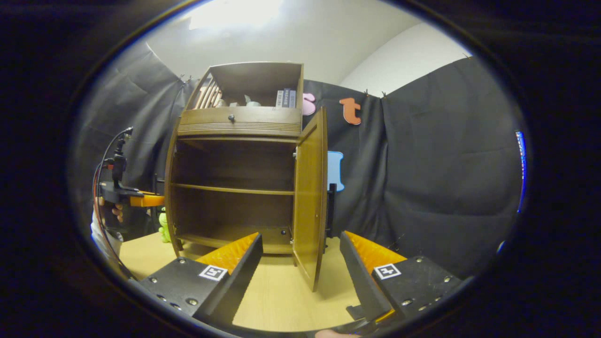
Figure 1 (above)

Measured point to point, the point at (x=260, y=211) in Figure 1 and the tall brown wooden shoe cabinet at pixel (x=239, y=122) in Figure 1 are 0.620 metres apart.
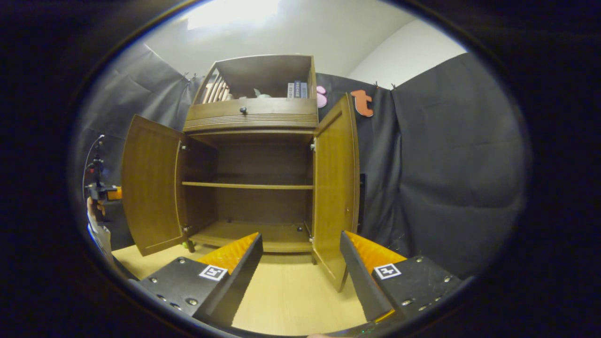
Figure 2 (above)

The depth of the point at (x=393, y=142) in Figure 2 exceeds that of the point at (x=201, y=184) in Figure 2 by 0.514 metres.
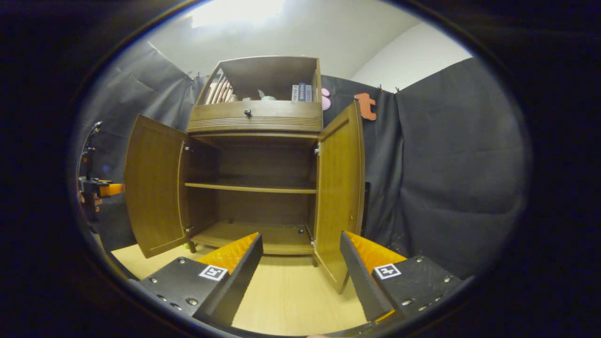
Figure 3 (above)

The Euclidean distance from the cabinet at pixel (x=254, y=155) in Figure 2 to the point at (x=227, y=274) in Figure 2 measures 0.821 metres.
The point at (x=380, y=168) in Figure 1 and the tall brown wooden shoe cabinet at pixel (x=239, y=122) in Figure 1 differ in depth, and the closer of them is the tall brown wooden shoe cabinet at pixel (x=239, y=122) in Figure 1.
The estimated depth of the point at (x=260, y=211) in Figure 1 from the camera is 0.900 metres.
